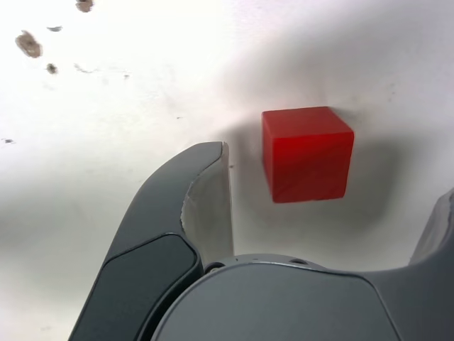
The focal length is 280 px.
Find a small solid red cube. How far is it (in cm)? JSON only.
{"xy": [308, 142], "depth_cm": 13.4}
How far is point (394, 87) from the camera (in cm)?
16.0
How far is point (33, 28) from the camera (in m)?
0.141
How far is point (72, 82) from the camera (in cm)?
15.5
